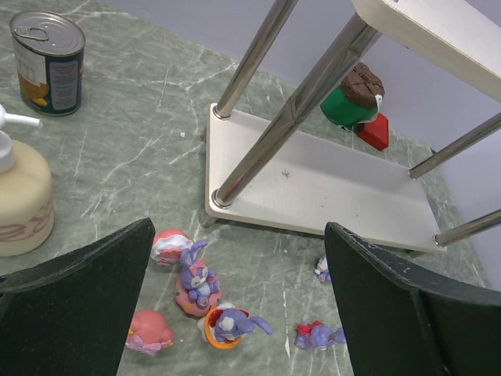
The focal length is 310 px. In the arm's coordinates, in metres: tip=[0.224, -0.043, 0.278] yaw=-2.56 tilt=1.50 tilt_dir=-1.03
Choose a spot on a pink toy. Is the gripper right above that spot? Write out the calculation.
Pink toy: at (150, 334)
Going straight down, the gripper lands at: (142, 316)
Error right in the picture ≈ 0.011 m
Error up in the picture ≈ -0.017 m
Picture right, in the arm's axes = (cos(yaw), sin(yaw)) = (cos(-2.56), sin(-2.56)) = (-0.836, -0.549)
Picture up, in the arm's axes = (-sin(yaw), cos(yaw)) = (0.549, -0.836)
Move = error right × picture right + error up × picture up = 0.011 × (-0.836, -0.549) + (-0.017) × (0.549, -0.836) = (-0.019, 0.008) m
Goal = tip + move = (0.224, -0.043) + (-0.019, 0.008) = (0.205, -0.035) m
Distance to move = √((-0.019)² + 0.008²) = 0.021 m
Lined up (within 0.02 m)? 0.021 ≥ 0.02, so no
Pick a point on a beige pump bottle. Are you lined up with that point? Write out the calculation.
Beige pump bottle: at (27, 211)
Going straight down, the gripper lands at: (142, 316)
Error right in the picture ≈ -0.122 m
Error up in the picture ≈ 0.062 m
Picture right, in the arm's axes = (cos(yaw), sin(yaw)) = (cos(-2.56), sin(-2.56)) = (-0.836, -0.549)
Picture up, in the arm's axes = (-sin(yaw), cos(yaw)) = (0.549, -0.836)
Move = error right × picture right + error up × picture up = -0.122 × (-0.836, -0.549) + 0.062 × (0.549, -0.836) = (0.136, 0.015) m
Goal = tip + move = (0.224, -0.043) + (0.136, 0.015) = (0.360, -0.028) m
Distance to move = √(0.136² + 0.015²) = 0.137 m
Lined up (within 0.02 m)? 0.137 ≥ 0.02, so no
